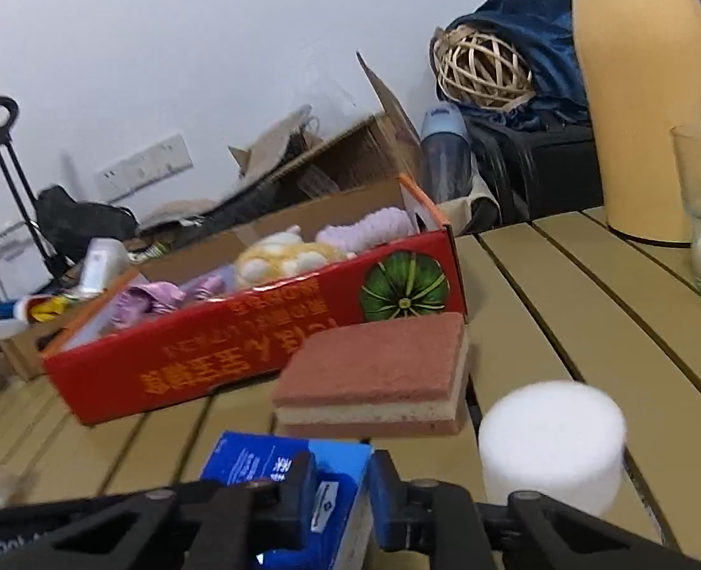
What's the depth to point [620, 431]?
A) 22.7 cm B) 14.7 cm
B
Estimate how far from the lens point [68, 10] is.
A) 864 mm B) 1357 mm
A
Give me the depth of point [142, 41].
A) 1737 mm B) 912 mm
B
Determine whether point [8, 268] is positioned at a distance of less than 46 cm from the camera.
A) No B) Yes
A
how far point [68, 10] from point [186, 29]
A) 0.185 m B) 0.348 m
B
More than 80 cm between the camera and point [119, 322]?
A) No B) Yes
A
